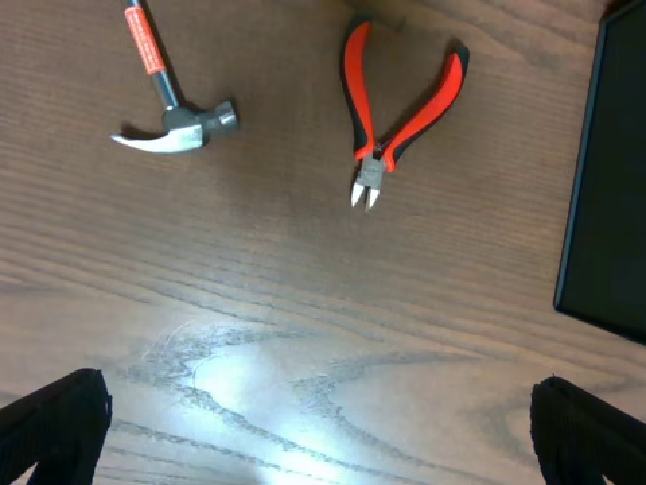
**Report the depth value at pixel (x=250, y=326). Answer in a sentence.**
The distance from the camera to pixel (x=250, y=326) is 10.1 inches.

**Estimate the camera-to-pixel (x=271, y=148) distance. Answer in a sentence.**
From where the picture was taken, pixel (x=271, y=148) is about 9.8 inches away.

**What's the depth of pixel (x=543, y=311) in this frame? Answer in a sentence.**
The distance from the camera to pixel (x=543, y=311) is 10.7 inches.

